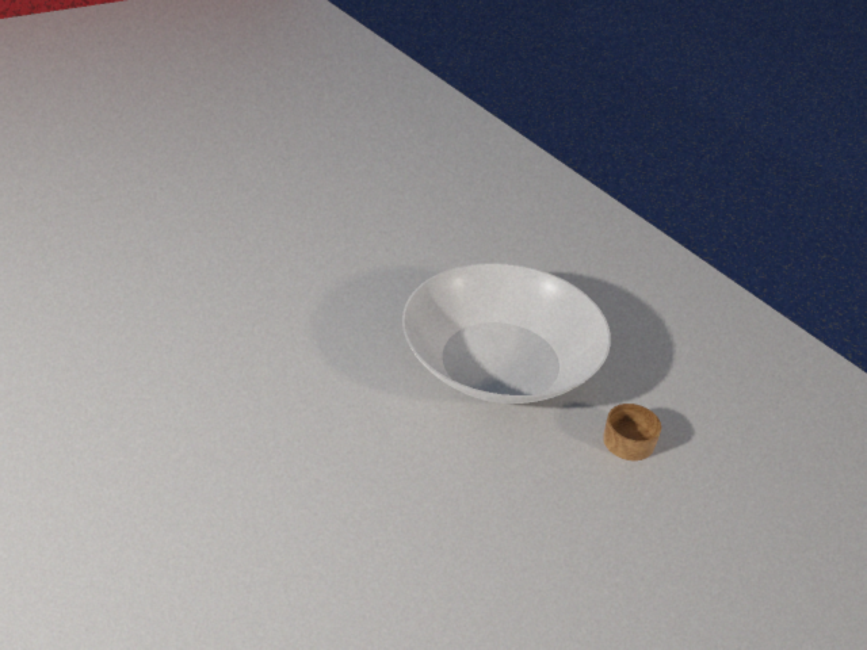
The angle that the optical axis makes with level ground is 40 deg.
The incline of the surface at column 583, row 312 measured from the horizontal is 55 deg.
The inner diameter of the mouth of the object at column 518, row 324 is 5 inches.
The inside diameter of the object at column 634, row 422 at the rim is 1 inch.
